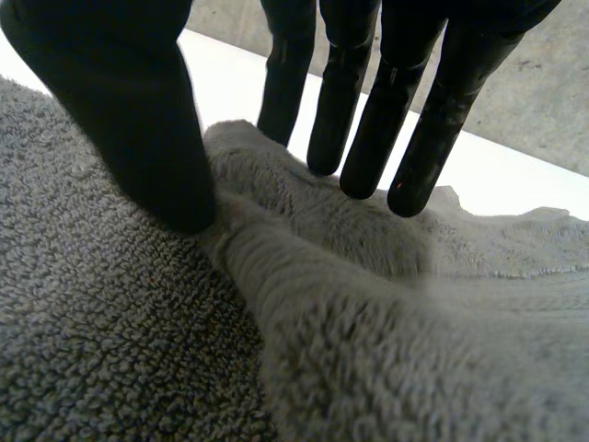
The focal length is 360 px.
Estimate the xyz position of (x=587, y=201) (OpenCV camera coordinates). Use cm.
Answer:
(32.3, -1.8, 39.1)

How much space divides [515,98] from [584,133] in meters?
0.105

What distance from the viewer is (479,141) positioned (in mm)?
507

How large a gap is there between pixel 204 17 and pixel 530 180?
1.745ft

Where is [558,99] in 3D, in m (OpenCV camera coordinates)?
(0.365, -0.162, 0.491)

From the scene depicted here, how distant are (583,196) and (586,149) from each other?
0.492 feet

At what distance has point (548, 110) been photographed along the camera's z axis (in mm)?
501

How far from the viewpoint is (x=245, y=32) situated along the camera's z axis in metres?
0.578

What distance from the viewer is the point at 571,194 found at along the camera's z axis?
39.7cm

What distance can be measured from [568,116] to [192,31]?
1.869ft

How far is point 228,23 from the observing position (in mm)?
580

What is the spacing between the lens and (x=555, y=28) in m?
0.460

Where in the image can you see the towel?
[111,350]

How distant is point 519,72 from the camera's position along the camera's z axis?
49.1 cm

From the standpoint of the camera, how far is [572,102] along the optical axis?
1.601 feet
